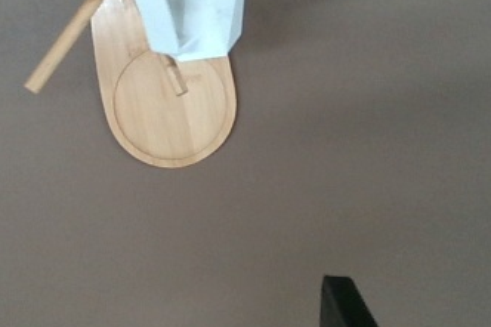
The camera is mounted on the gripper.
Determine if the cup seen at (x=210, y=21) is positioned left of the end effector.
Nope.
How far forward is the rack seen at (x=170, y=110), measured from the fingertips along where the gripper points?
43.8 cm from the fingertips.
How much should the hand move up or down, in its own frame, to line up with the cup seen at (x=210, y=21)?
It's 9.0 cm up.
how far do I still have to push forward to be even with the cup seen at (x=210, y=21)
21.5 cm from the fingertips.
